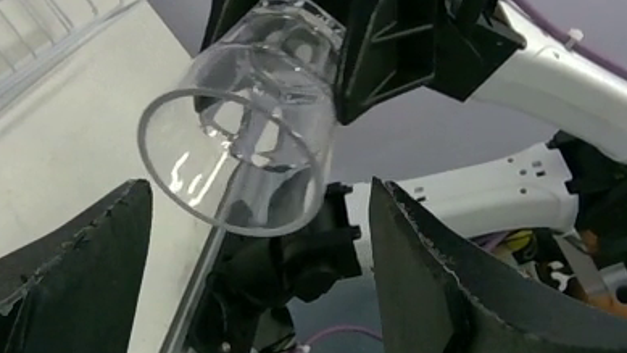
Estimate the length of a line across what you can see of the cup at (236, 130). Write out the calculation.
Actual size ≈ 8.2 cm
Endpoints: (222, 228), (254, 6)
Size in the image = √((254 − 222)² + (228 − 6)²) = 224 px
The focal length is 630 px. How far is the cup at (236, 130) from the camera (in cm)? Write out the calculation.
Depth = focal length × actual size ÷ size in the image = 630 × 8.2 ÷ 224 = 23.1 cm
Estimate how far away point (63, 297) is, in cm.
8.8
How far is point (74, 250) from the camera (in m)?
0.097
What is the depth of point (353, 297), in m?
0.840
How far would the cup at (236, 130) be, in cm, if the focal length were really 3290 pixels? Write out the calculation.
Depth = focal length × actual size ÷ size in the image = 3290 × 8.2 ÷ 224 = 120.4 cm
